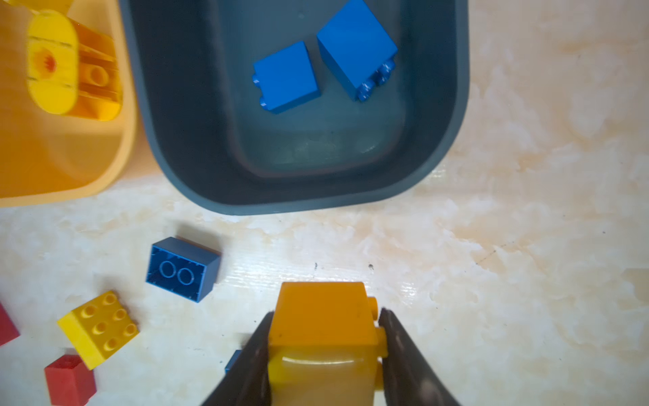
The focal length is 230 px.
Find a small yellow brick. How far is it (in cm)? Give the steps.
Location: (98, 326)
Edges: (83, 304), (115, 352)
Size in the image = √((115 - 83)² + (352 - 304)²) = 58 px
Physical size ≈ 4.6 cm
Depth = focal length × physical size / size in the image = 230 × 4.6 / 58 = 18.2 cm
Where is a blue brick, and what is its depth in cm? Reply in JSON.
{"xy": [183, 267], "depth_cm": 18.3}
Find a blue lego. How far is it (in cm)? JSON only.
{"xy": [357, 47], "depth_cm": 13.4}
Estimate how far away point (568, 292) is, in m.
0.171
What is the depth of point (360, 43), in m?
0.134
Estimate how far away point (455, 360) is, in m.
0.188
